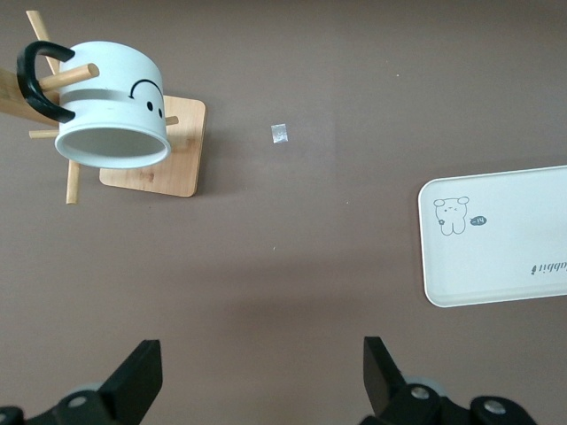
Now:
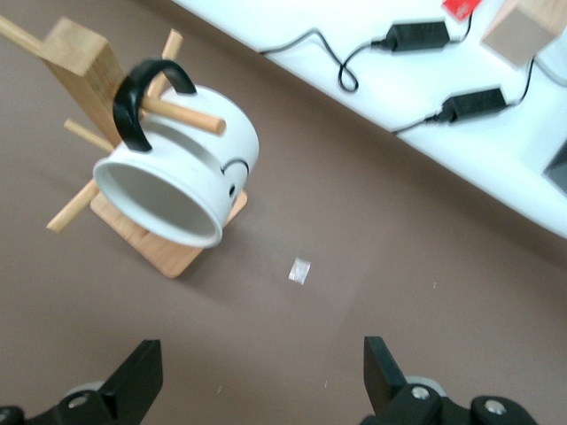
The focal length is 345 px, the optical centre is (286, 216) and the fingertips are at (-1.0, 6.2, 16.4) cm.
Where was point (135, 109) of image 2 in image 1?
[40, 94]
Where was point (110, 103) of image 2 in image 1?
[24, 100]
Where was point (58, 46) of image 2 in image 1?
out of view
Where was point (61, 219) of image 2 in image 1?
[70, 194]
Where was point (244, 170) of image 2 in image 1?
[151, 86]
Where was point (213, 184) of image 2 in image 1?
[130, 110]
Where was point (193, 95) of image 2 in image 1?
[74, 55]
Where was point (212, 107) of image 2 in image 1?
[90, 56]
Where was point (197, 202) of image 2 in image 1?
[129, 129]
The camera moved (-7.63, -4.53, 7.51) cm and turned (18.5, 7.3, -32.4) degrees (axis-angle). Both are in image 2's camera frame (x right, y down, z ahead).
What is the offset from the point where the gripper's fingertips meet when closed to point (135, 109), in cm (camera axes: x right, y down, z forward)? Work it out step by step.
Match in image 1: (40, 94)
Lens distortion: small
Without the rotation = (40, 94) rotated by (-18.5, -7.3, 32.4) degrees = (78, 82)
Disparity in x = 78 − 135 = -57 px
Pixels from centre = 78 − 286 = -208 px
Depth = (focal length × move right − pixels from centre × move ahead) / disparity = (345 × (-7.63) − (-208) × 7.51) / (-57) = (-2632.35 − (-1562.08)) / (-57) = -1070.27 / (-57) = 18.8 cm
Right of the camera = (x − centre x) × depth / focal length = (135 − 286) × 18.8 / 345 = -8.2 cm
Down from the camera = (y − centre y) × depth / focal length = (109 − 216) × 18.8 / 345 = -5.8 cm
Offset = (right, down, depth) − fingertips = (-8.2, -5.8, 18.8) − (-1.0, 6.2, 16.4) = (-7.2, -12.0, 2.4) cm
If I closed now, would that point be between the fingertips? no
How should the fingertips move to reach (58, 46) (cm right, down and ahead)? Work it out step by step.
Match in image 1: out of view, so can't triangulate
Depth by eye ≈ 17.2 cm
Right of the camera ≈ -11.5 cm
Down from the camera ≈ -8.6 cm
Offset = (right, down, depth) − fingertips = (-11.5, -8.6, 17.2) − (-1.0, 6.2, 16.4) = (-10.5, -14.8, 0.8) cm
If I closed now, would that point be between the fingertips? no
